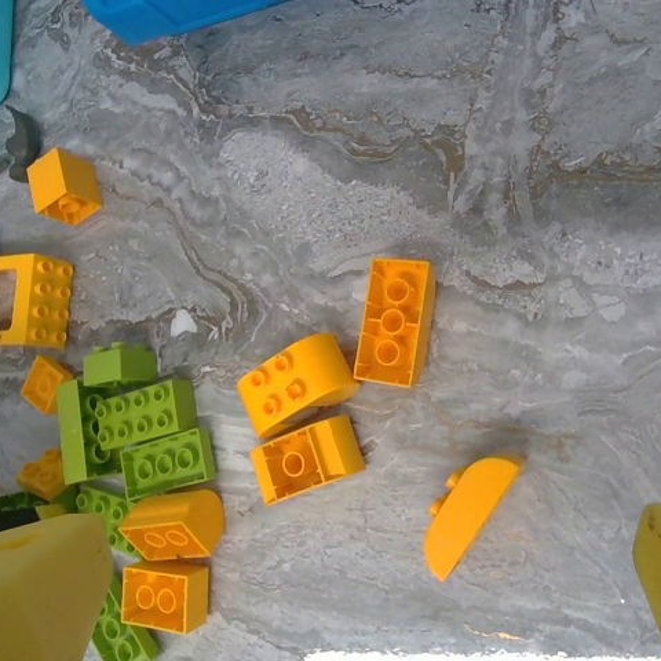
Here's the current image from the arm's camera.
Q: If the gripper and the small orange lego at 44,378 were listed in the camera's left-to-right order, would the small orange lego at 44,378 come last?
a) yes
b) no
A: b
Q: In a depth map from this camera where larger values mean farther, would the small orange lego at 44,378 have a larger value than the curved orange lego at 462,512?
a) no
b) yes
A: b
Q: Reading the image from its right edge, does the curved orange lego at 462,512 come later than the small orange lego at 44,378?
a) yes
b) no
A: b
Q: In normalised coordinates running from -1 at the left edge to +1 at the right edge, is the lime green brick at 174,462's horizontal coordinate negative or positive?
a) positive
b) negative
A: b
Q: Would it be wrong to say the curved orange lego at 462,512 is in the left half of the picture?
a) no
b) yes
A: b
